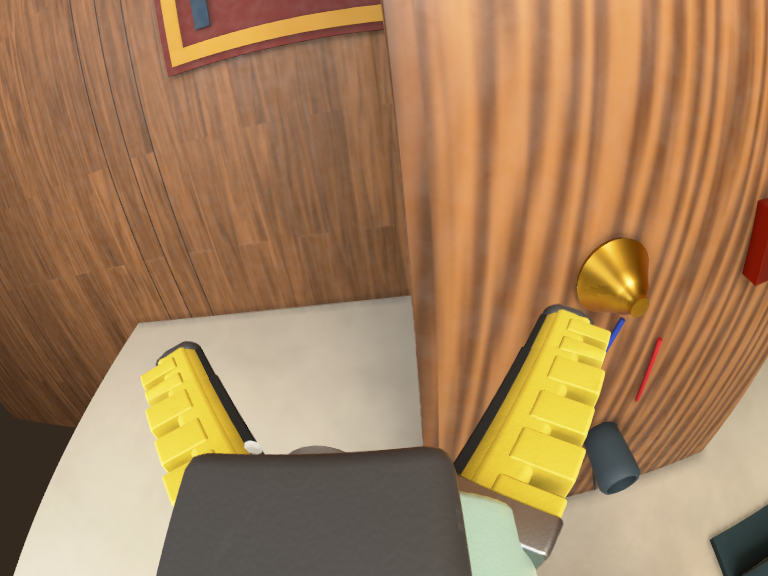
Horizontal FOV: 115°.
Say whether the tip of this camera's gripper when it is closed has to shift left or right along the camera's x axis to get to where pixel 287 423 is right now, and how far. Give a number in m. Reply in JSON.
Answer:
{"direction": "left", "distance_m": 0.314}

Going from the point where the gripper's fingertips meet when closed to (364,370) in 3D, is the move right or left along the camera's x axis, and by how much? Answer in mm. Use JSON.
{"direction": "left", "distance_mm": 66}

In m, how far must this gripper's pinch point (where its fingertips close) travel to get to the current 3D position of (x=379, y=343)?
1.355

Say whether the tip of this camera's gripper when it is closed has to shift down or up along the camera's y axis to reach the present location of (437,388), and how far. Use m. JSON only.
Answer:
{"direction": "down", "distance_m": 0.125}

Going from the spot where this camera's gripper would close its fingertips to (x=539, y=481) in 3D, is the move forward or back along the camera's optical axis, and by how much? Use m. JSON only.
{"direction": "back", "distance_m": 0.056}

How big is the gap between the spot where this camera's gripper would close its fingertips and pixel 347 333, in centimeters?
142.7

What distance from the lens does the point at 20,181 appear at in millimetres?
1254

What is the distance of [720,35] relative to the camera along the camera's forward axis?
0.845 feet

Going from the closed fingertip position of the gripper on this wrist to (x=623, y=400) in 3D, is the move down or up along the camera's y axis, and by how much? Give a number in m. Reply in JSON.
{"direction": "down", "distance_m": 0.190}

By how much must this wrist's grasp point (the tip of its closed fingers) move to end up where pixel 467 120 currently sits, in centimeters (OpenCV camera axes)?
(8.6, -18.6, 21.3)

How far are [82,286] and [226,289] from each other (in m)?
0.900

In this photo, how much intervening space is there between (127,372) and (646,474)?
2029 millimetres

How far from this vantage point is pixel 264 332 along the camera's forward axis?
159.9cm

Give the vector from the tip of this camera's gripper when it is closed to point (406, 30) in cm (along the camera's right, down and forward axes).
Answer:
(2.5, -25.6, 16.4)

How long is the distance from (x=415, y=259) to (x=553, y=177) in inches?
7.07

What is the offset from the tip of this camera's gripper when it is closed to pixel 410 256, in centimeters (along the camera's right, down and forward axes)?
(3.4, -5.9, 29.8)

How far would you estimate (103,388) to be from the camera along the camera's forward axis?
1.365m

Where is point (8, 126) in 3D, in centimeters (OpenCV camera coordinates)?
(-181.0, -77.8, 108.8)

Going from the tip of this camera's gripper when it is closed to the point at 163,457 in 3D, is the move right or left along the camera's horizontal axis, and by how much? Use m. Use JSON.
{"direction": "left", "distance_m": 0.051}

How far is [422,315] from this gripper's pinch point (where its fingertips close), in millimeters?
350
